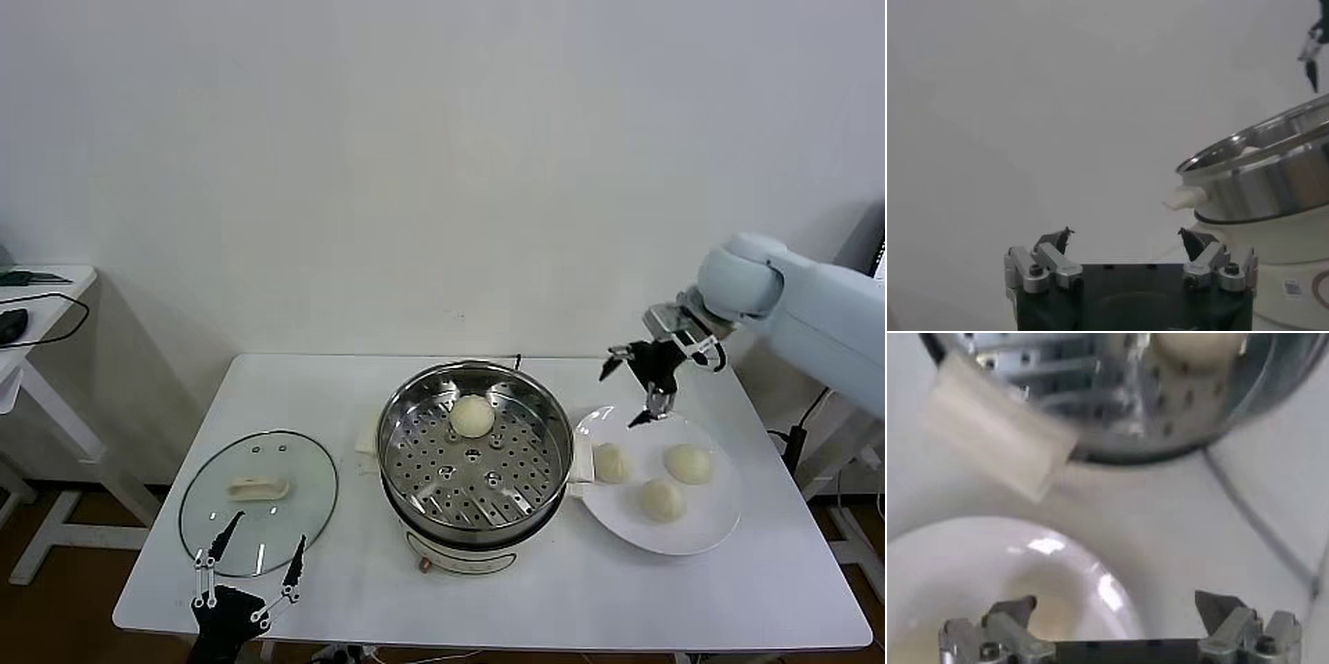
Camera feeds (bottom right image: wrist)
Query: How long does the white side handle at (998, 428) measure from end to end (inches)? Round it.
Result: I'd guess 3 inches.
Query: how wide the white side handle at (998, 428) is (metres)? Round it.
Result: Approximately 0.04 metres.
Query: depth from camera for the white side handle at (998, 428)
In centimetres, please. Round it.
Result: It's 24 centimetres away.
